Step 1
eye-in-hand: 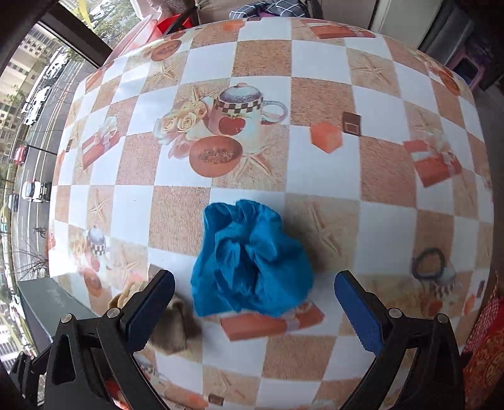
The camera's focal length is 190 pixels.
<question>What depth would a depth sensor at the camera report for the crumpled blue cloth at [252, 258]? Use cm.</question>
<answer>~11.6 cm</answer>
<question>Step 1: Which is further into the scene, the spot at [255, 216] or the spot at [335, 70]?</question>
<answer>The spot at [335, 70]</answer>
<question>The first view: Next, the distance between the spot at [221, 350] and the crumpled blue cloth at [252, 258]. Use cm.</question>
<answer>~12.4 cm</answer>
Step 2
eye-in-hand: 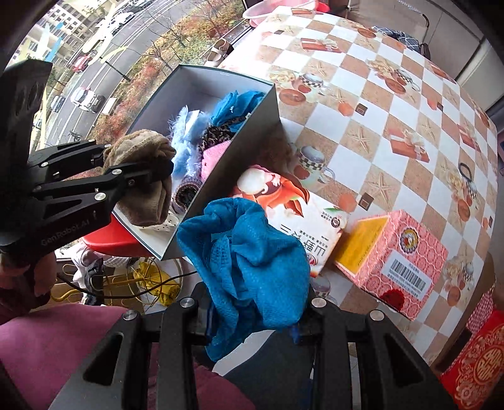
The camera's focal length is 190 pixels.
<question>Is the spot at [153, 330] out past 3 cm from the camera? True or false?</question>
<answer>True</answer>
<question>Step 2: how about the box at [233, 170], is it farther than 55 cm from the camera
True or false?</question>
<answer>False</answer>
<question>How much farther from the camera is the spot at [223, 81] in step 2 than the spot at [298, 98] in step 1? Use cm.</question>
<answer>11.0 cm</answer>
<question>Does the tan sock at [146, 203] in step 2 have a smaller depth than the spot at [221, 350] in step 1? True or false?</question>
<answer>True</answer>
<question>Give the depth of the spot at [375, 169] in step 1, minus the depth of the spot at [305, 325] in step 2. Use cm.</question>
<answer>7.8 cm</answer>
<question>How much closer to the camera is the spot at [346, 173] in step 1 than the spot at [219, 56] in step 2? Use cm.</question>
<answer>56.8 cm</answer>
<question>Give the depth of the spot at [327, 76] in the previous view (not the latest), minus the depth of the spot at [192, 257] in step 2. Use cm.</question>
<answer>6.8 cm</answer>
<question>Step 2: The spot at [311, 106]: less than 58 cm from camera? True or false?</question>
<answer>True</answer>
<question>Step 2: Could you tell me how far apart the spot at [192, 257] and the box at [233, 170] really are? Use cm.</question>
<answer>~20.2 cm</answer>
